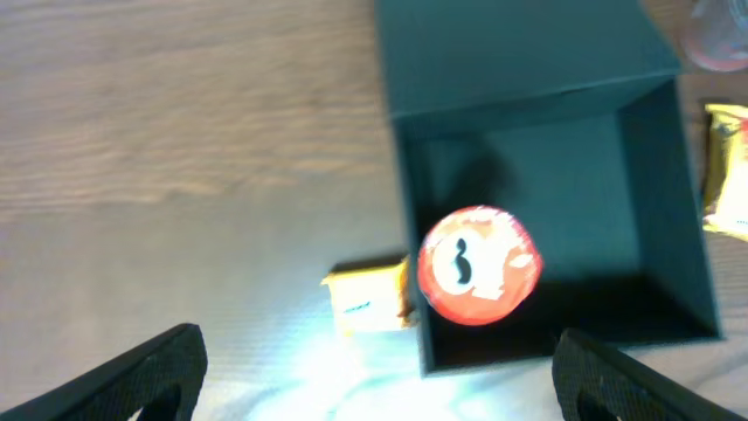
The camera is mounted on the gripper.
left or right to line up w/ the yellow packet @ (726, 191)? right
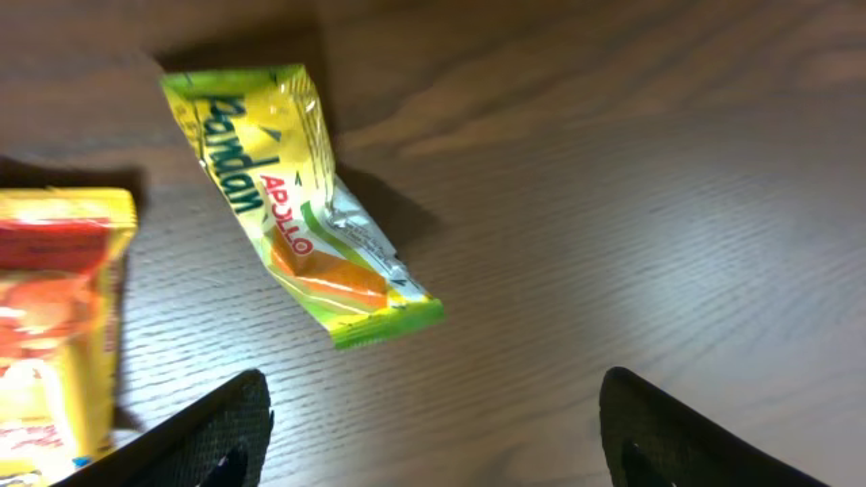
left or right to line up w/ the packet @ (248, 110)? left
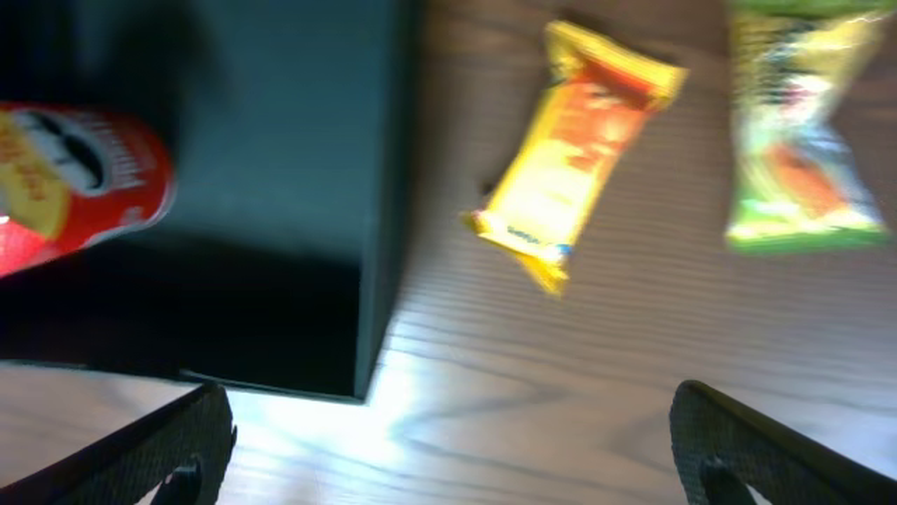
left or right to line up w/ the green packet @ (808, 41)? right
